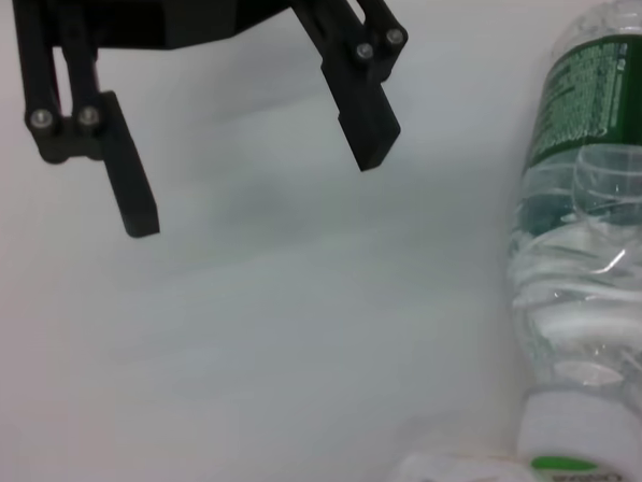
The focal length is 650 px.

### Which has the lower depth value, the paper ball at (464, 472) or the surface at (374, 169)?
In the depth comparison of the paper ball at (464, 472) and the surface at (374, 169), the closer one is the paper ball at (464, 472).

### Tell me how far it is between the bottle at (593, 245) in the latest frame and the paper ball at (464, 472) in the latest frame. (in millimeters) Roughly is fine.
distance from the bottle at (593, 245) in the latest frame to the paper ball at (464, 472) in the latest frame is roughly 83 mm

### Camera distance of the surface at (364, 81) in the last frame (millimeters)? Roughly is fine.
The z-distance from the camera to the surface at (364, 81) in the last frame is 182 mm.

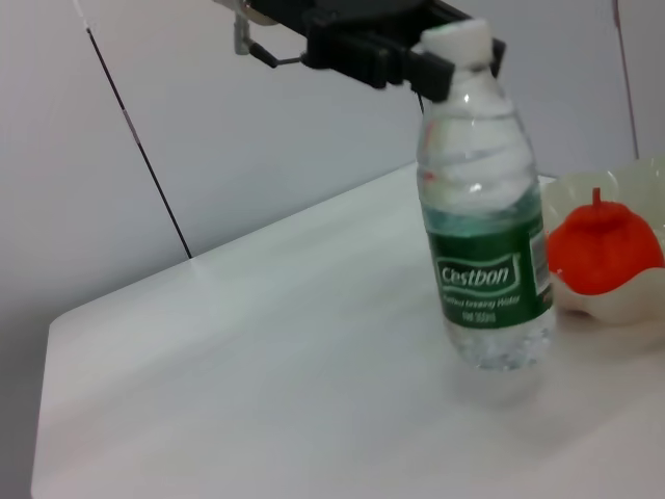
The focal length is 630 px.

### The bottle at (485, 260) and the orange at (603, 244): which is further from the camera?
Of the bottle at (485, 260) and the orange at (603, 244), the one with the larger depth is the orange.

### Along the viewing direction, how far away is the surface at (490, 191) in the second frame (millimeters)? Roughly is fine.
The camera is separated from the surface at (490, 191) in the second frame by 337 mm.

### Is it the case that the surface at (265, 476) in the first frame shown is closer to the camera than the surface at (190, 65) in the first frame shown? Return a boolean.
True

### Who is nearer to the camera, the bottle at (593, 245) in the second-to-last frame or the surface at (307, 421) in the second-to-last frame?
Looking at the bottle at (593, 245) in the second-to-last frame and the surface at (307, 421) in the second-to-last frame, what sits nearer the lens is the bottle at (593, 245) in the second-to-last frame.

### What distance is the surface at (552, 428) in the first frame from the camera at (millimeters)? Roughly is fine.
The z-distance from the camera to the surface at (552, 428) in the first frame is 179 mm.

